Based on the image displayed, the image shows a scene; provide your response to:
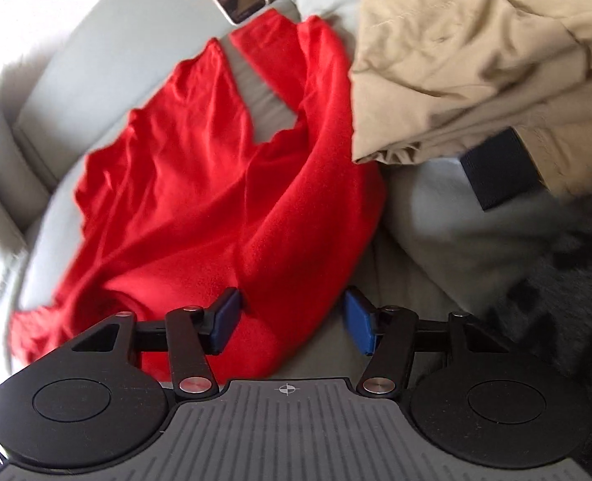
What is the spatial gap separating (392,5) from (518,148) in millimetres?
89

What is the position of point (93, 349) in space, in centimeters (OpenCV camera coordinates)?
(-5.6, 3.1, 7.0)

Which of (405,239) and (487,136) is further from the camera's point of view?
(405,239)

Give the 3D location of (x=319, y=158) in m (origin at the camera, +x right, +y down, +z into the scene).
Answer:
(0.012, -0.042, 0.157)

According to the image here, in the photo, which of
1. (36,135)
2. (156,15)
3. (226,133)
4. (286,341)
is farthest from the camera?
(36,135)

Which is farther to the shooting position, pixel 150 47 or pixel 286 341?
pixel 150 47

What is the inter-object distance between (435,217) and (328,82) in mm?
128

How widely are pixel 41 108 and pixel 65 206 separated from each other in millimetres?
357

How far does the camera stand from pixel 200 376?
62mm

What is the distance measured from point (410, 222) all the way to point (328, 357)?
79mm

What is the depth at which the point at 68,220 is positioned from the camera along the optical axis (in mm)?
481

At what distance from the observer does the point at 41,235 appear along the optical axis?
590 millimetres

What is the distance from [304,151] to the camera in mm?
209

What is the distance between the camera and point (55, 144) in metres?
0.658

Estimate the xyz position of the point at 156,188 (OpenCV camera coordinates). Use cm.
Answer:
(-15.3, -5.6, 31.2)

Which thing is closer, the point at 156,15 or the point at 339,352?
the point at 339,352

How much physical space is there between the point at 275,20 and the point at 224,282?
37.9cm

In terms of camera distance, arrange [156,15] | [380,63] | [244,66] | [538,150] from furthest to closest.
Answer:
[156,15], [244,66], [380,63], [538,150]

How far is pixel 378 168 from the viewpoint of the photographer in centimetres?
15.8

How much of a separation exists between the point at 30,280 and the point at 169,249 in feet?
2.065

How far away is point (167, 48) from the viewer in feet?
1.613

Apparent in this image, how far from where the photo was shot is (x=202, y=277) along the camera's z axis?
0.176 meters

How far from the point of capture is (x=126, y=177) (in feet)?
1.159
